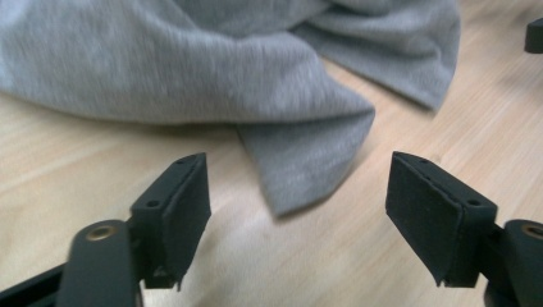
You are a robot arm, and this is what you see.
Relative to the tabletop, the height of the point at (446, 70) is 1.6 cm.
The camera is 12.2 cm above the tabletop.
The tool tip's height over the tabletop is 2.2 cm.
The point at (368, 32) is 2.5 cm above the tabletop.
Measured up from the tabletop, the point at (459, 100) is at 0.0 cm.
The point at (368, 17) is 3.0 cm above the tabletop.
